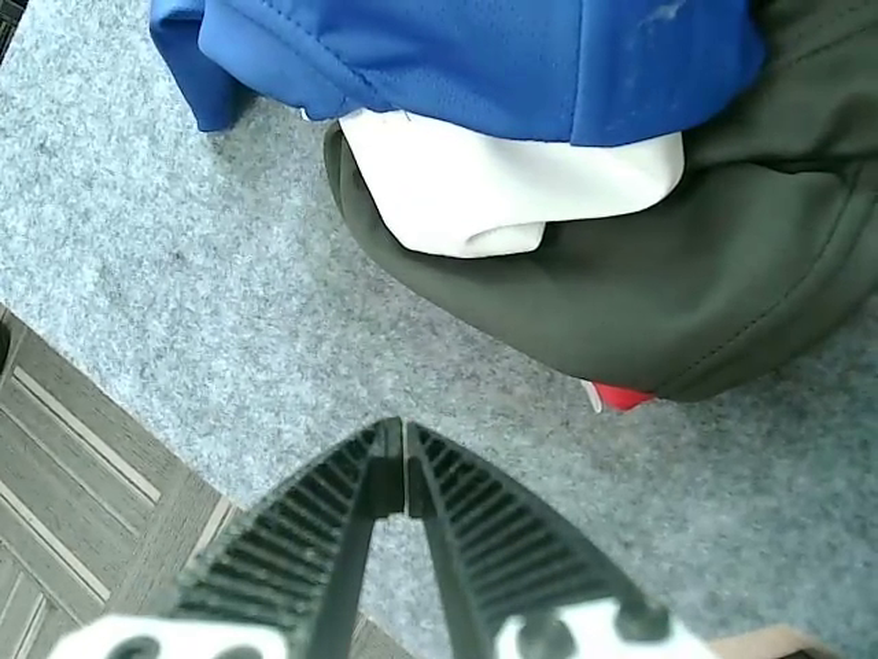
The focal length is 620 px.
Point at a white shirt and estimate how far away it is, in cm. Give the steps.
Position in the image: (508, 194)
Endpoints: (363, 179), (658, 201)
Size in the image = √((658 − 363)² + (201 − 179)²) = 296 px
True size ≈ 8.4 cm
Distance = focal length × true size / size in the image = 620 × 8.4 / 296 = 17.6 cm
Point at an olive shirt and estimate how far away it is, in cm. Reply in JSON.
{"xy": [712, 275], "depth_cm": 16.7}
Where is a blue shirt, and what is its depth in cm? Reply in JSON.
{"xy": [480, 54], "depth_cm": 13.7}
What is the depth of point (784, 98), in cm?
16.5
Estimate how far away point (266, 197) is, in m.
0.266
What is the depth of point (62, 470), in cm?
126.0
